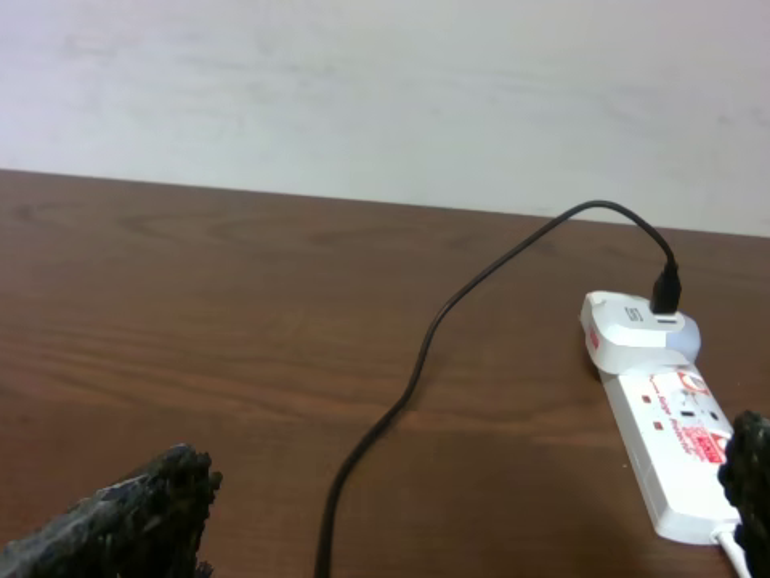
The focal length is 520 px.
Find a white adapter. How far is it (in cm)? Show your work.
Pixel: (642, 344)
Opposite edges: (627, 296), (712, 543)
Apparent size = sqrt((712 - 627)**2 + (543 - 296)**2) = 261 px
Real size ~ 15.6 cm
Depth = focal length * real size / apparent size = 520 * 15.6 / 261 = 31.1 cm
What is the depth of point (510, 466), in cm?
30.4
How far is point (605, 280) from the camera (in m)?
0.506
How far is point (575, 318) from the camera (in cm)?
44.2
